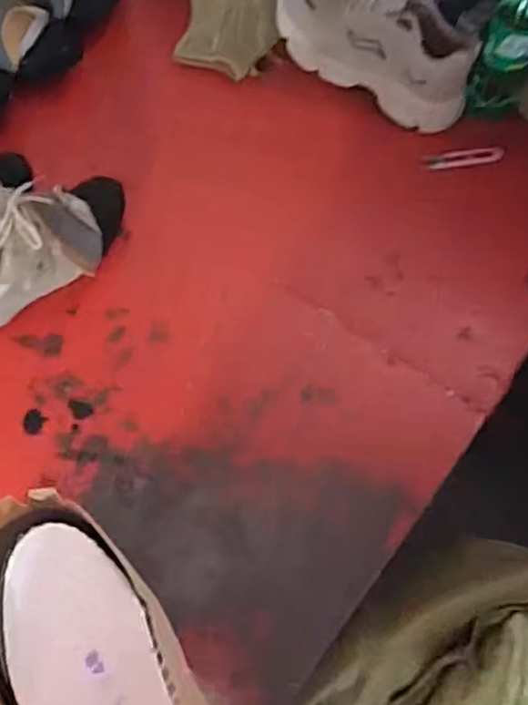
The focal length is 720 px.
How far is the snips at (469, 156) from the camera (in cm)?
96.1
